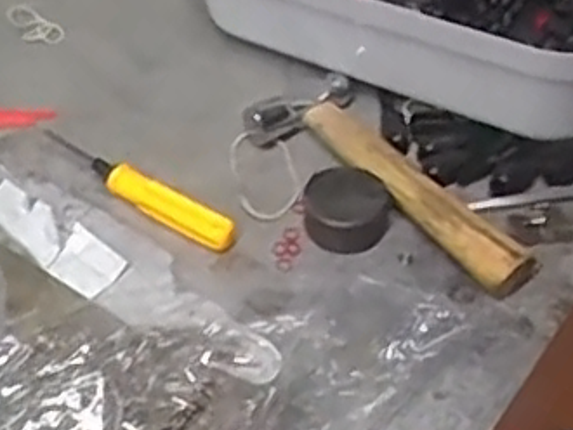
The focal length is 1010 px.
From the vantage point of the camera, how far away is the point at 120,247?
46.9 cm

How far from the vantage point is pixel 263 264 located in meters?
0.47

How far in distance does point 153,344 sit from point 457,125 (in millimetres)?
195

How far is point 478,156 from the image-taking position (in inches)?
19.70

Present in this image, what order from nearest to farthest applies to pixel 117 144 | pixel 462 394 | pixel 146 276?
pixel 462 394, pixel 146 276, pixel 117 144

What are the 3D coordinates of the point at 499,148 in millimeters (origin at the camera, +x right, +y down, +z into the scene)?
(106, -33, 503)

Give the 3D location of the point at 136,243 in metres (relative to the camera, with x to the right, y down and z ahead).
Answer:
(-0.070, 0.013, 0.472)

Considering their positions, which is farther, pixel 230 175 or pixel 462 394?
pixel 230 175

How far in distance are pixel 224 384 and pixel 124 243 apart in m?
0.09

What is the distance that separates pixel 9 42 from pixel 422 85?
0.24 meters

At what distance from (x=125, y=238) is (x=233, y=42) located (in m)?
0.15

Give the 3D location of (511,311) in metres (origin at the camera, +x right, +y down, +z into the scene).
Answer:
(0.099, 0.042, 0.452)

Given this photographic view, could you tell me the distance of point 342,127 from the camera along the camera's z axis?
506 millimetres

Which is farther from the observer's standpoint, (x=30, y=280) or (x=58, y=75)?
(x=58, y=75)

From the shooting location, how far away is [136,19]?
0.59 meters

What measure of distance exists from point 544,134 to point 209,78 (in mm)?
184

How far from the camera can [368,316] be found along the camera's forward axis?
44.1cm

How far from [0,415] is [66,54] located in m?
0.26

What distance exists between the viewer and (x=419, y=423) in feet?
1.34

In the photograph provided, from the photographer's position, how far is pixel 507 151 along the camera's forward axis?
19.61 inches

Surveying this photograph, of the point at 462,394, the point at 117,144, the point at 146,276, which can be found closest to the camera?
the point at 462,394

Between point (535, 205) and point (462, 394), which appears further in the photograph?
point (535, 205)

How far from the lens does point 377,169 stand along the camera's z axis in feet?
1.59
